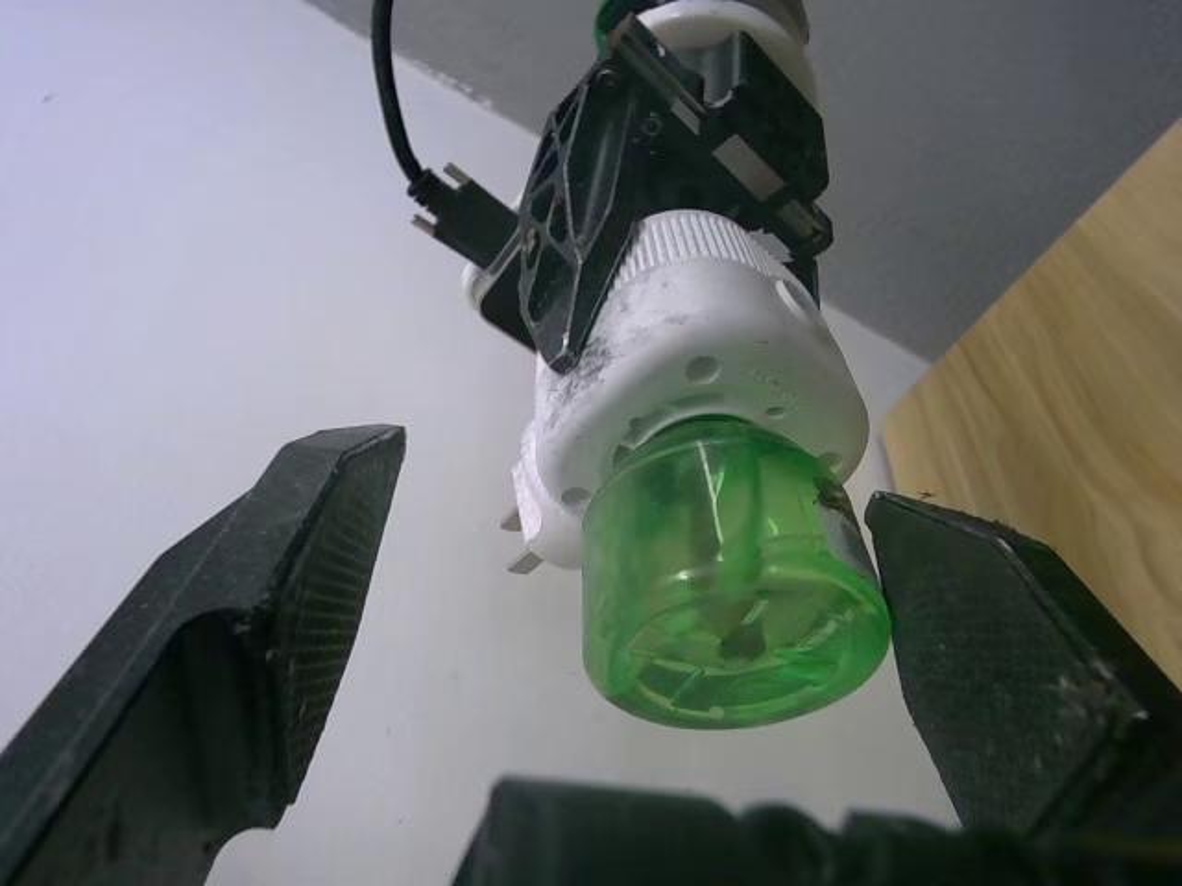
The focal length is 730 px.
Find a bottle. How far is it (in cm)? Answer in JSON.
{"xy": [732, 602], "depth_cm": 9.4}
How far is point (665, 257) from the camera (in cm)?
11.7
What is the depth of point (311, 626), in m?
0.069
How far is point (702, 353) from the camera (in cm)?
10.4
